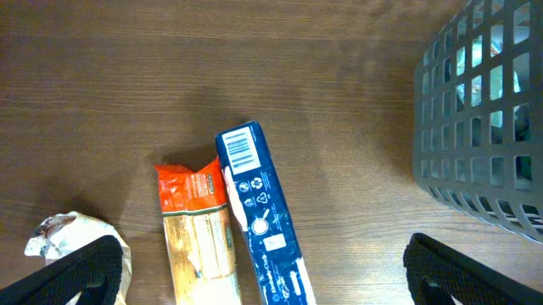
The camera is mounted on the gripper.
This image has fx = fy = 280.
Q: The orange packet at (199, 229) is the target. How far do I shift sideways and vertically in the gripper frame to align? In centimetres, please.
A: Move 8.5cm left and 15.2cm down.
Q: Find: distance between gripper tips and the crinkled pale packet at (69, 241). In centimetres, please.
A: The gap is 32.2cm.
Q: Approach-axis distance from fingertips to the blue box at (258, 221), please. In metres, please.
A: 0.162m in the pointing direction.
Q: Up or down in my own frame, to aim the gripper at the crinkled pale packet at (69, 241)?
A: Move down.
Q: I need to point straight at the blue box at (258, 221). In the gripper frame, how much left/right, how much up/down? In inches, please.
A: You'd move 0.6in left and 4.9in down.
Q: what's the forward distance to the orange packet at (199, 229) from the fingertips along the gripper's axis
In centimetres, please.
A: About 18.1cm.
